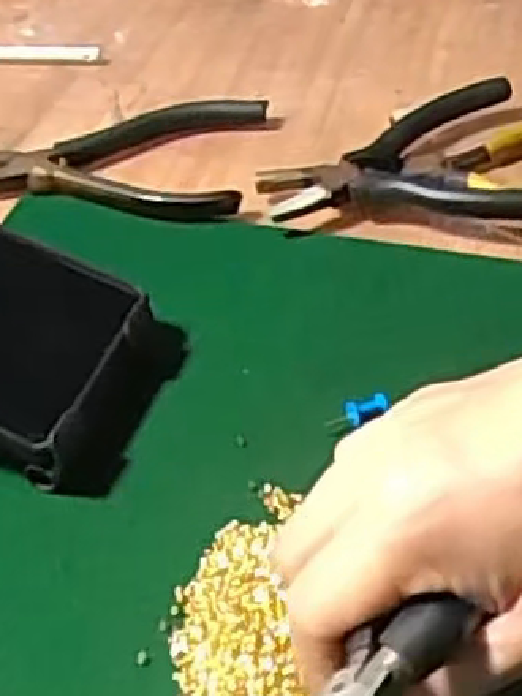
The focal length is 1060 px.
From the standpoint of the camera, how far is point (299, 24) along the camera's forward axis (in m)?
0.56

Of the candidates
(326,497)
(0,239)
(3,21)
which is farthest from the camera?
(3,21)

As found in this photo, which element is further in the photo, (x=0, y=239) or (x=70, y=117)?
(x=70, y=117)

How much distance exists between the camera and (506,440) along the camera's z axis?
0.819ft

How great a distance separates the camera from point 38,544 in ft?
1.07

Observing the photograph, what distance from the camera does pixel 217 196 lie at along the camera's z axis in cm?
42.6

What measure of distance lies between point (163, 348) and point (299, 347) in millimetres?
48

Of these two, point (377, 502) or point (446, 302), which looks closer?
point (377, 502)

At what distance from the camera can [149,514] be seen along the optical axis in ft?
1.08

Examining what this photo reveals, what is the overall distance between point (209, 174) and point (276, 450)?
0.499 ft

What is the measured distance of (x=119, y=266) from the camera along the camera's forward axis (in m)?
0.41

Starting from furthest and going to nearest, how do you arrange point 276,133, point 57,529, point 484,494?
1. point 276,133
2. point 57,529
3. point 484,494

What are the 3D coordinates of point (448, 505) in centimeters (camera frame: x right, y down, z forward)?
(4.2, 3.4, 24.3)

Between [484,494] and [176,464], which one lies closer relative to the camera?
[484,494]

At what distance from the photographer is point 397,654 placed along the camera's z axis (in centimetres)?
24.6

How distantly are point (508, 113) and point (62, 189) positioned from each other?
202mm

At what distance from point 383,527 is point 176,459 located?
111 mm

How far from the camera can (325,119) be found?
18.95 inches

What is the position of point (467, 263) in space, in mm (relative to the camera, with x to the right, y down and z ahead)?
(78, -32, 403)

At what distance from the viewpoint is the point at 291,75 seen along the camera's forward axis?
0.52m

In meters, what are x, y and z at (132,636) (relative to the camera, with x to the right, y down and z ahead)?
(-0.035, 0.077, 0.303)

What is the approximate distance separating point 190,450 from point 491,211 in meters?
0.15

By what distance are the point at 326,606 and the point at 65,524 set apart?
0.11 metres
